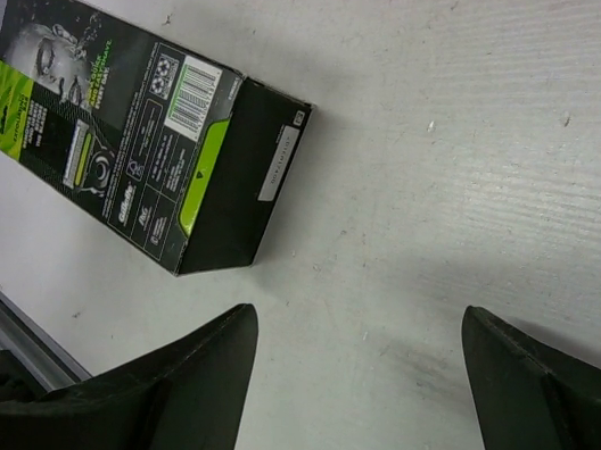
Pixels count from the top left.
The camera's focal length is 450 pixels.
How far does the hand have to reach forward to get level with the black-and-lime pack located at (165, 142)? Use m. Approx. 0.088 m.
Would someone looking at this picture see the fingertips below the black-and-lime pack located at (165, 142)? Yes.
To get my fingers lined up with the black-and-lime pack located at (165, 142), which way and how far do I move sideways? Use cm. Should be 8.6 cm left.
